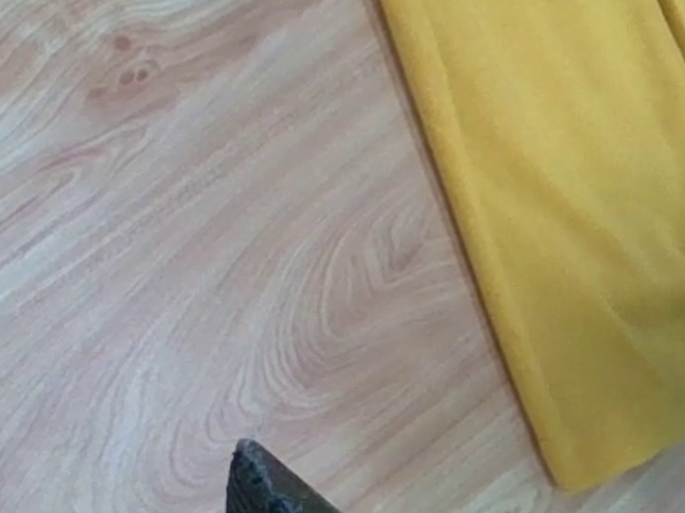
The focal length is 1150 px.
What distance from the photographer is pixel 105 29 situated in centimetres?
35.0

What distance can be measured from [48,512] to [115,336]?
55 millimetres

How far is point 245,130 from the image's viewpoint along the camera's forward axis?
37.1cm

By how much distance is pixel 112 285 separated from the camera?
0.337 metres

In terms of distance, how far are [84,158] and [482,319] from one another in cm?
15.0

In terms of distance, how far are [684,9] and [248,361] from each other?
228 mm

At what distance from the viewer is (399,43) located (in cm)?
40.6

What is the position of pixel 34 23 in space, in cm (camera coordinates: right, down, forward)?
(-9.2, -7.0, 33.8)

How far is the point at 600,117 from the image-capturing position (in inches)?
17.60

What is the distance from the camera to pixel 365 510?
372mm

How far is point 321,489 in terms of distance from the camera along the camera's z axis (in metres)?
0.365

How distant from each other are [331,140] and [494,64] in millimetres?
71

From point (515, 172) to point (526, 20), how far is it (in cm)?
5.6

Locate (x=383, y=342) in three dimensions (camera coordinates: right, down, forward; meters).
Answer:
(0.011, 0.028, 0.386)

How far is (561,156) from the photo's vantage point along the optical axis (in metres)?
0.434

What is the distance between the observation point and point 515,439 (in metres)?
0.410

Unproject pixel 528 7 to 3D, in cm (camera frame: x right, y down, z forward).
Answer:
(6.1, -8.6, 43.7)
